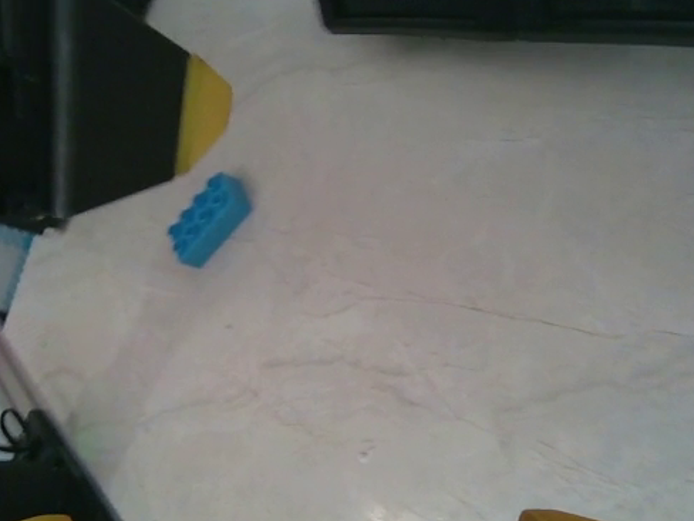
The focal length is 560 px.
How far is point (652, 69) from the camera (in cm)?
22.2
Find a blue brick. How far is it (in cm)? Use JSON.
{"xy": [209, 219], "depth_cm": 37.8}
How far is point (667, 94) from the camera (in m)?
0.217
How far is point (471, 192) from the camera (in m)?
0.269
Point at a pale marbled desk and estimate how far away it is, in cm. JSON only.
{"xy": [477, 305], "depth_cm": 25.8}
